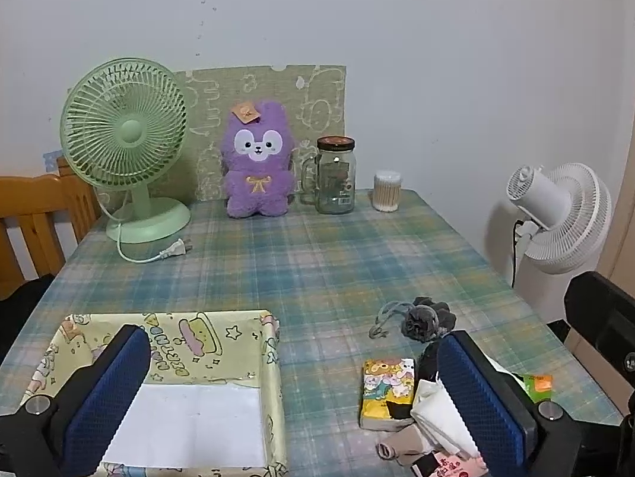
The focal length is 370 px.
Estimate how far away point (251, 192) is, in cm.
67.9
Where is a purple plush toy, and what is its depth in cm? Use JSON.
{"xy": [257, 149], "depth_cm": 67.2}
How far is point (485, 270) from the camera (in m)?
0.516
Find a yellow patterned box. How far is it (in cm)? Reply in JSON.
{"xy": [197, 348], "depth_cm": 30.8}
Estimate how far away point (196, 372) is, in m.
0.318
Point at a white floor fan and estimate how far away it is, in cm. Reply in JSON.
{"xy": [567, 203], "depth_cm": 68.4}
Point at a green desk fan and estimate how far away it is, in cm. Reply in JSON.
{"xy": [125, 114], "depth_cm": 49.5}
